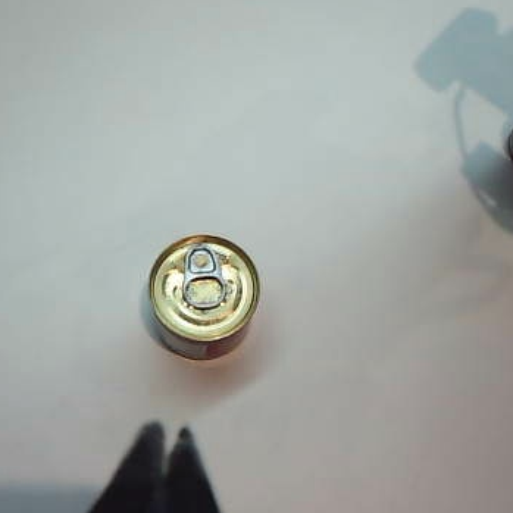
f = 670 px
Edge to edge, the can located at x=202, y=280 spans 4.6 cm.
